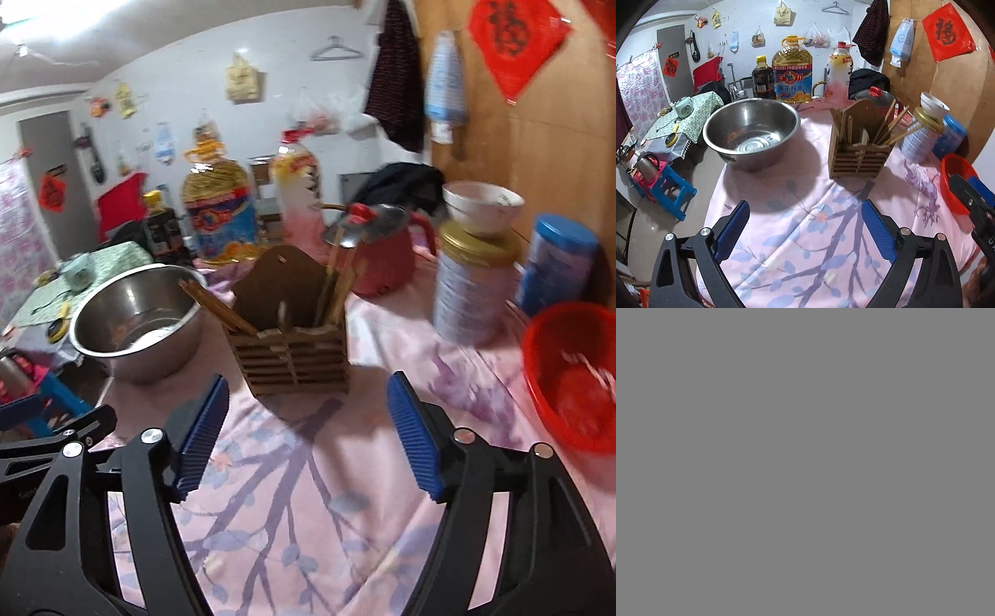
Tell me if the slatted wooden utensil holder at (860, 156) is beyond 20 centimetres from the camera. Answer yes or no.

yes

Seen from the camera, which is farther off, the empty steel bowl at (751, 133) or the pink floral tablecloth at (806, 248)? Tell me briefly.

The empty steel bowl lies farther out.

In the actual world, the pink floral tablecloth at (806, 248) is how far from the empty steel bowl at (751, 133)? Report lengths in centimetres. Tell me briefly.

Looks like 39.9 centimetres.

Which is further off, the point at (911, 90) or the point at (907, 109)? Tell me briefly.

Probably the point at (911, 90).

